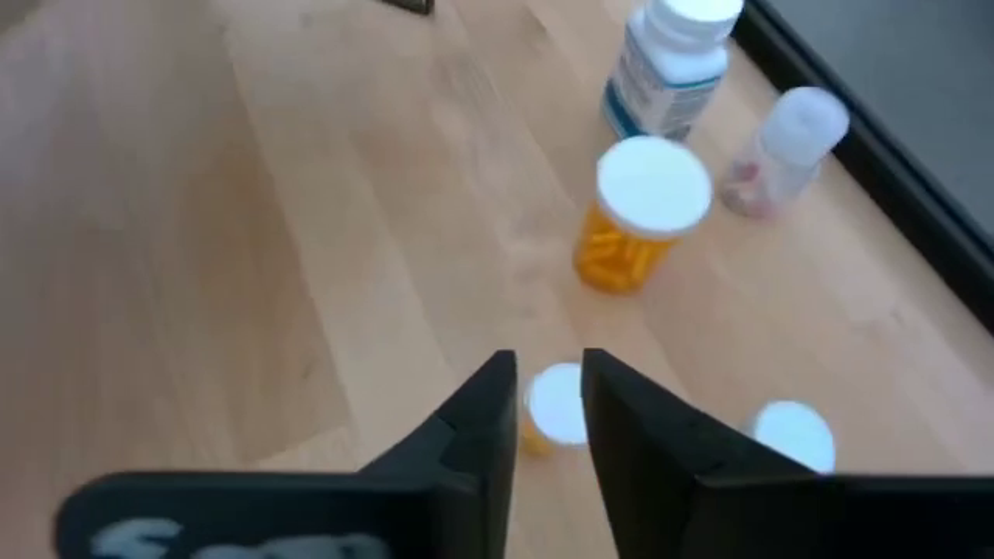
Give the along-axis distance from the fingertip plane to the small orange bottle. No need to be exact. -> ~4cm
Shift the hand to face the small orange bottle: how much over and up or down? No need to be exact. -> 1cm to the right / 4cm down
